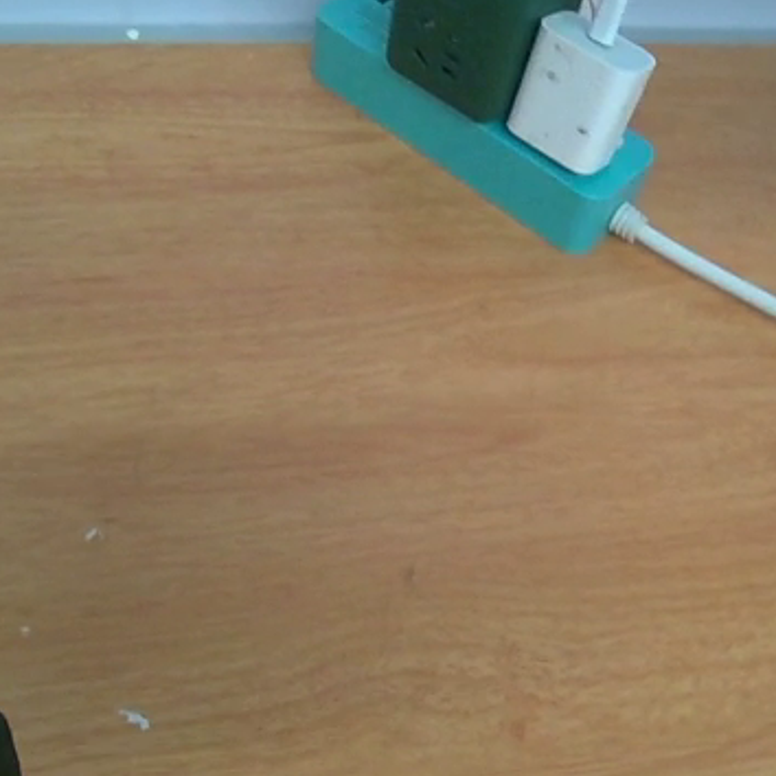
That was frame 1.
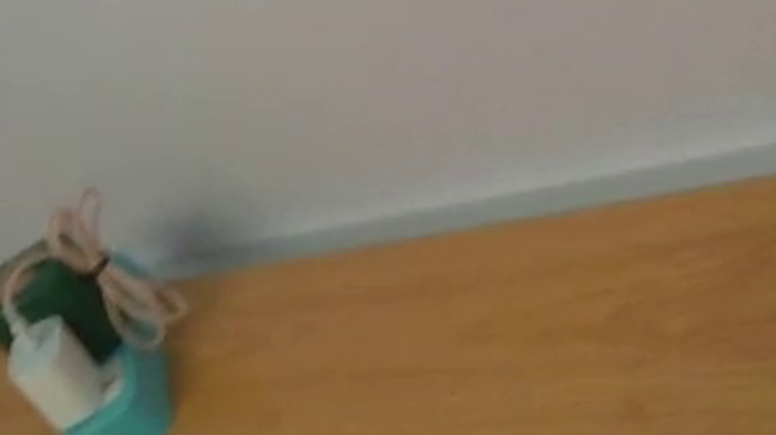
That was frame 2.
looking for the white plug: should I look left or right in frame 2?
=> Left.
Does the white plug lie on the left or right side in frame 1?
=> Right.
